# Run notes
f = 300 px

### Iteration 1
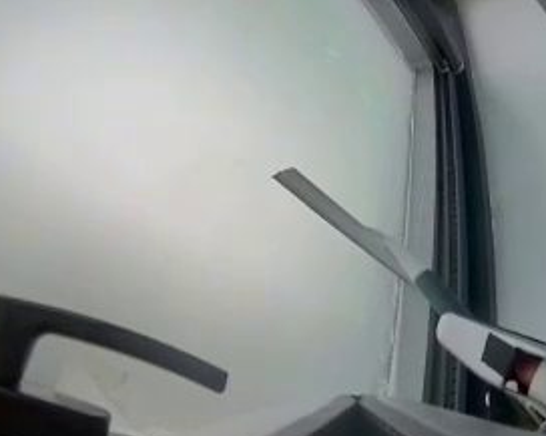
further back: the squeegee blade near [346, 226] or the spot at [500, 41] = the spot at [500, 41]
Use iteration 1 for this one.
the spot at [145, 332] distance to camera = 18.2 cm
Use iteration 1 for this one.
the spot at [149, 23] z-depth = 23.3 cm

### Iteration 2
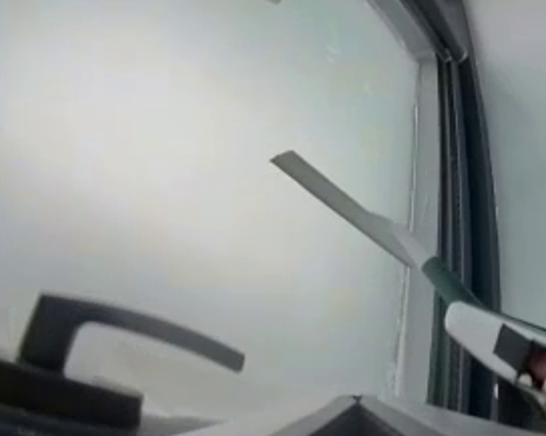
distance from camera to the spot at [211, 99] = 27.8 cm
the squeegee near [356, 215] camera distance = 26.8 cm
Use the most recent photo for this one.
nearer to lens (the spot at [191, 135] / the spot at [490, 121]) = the spot at [191, 135]
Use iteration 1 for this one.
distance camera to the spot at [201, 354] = 20.0 cm
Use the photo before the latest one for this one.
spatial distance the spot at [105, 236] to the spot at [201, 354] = 9.8 cm
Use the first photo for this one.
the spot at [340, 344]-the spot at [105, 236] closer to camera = the spot at [105, 236]
